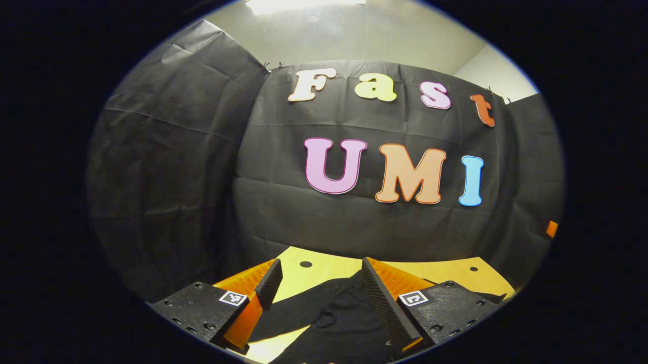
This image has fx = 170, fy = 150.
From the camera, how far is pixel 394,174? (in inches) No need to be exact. 26
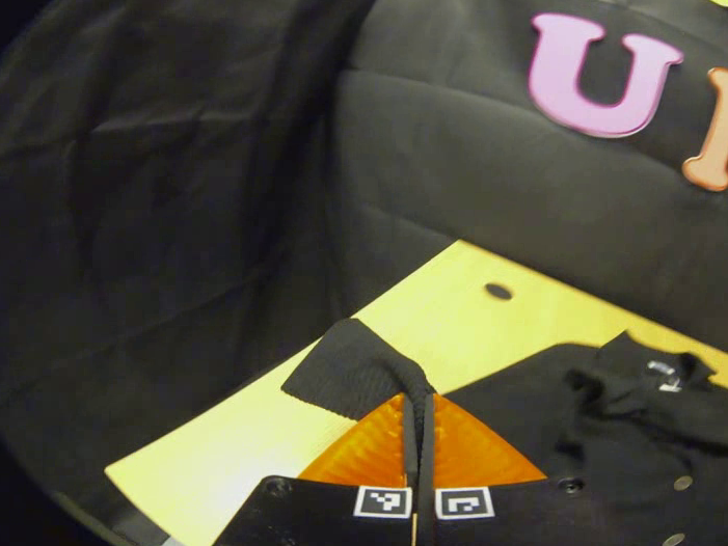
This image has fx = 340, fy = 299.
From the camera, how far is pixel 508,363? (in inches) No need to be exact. 13
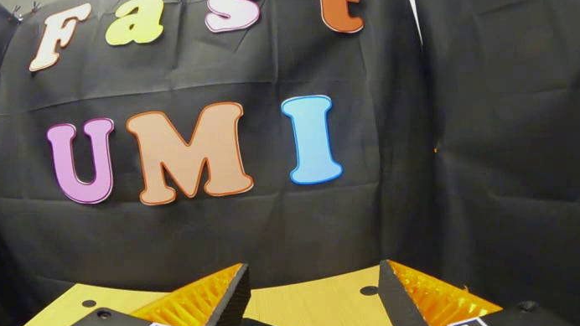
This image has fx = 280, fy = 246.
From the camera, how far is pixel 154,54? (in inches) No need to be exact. 32
